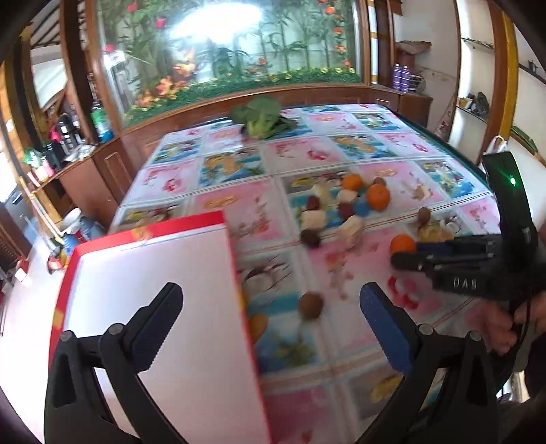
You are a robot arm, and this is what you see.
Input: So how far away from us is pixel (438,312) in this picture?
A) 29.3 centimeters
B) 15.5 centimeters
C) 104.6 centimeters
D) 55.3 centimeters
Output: B
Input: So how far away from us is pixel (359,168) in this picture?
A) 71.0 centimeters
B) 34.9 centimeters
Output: B
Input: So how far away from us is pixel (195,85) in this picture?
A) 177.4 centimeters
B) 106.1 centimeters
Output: B
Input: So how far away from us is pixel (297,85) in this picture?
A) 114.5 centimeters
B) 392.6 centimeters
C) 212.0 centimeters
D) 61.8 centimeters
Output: A
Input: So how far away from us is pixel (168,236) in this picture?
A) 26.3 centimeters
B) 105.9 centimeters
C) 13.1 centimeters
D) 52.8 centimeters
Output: A
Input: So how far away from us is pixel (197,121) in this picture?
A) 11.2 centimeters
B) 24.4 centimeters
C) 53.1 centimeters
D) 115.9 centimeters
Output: D
